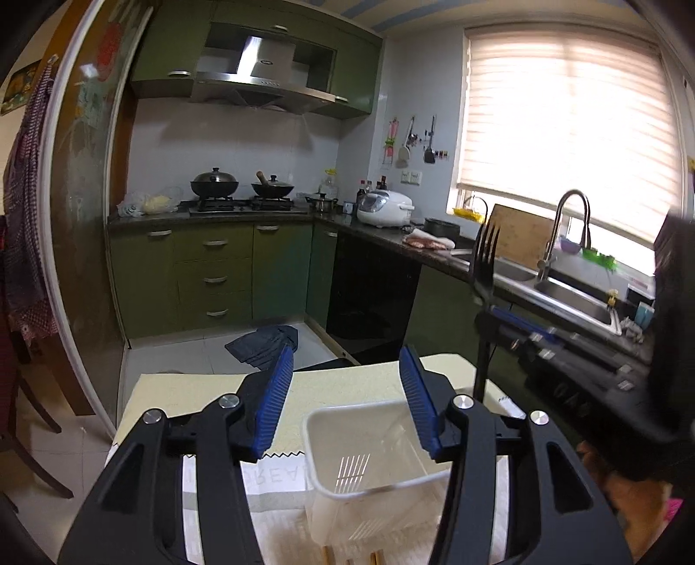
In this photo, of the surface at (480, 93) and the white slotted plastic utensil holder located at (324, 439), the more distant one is the surface at (480, 93).
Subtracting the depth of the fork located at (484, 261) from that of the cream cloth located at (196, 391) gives 15.1 cm.
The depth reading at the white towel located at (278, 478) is 23.0 cm.
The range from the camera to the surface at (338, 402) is 36.3 cm.
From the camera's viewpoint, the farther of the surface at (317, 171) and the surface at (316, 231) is the surface at (317, 171).
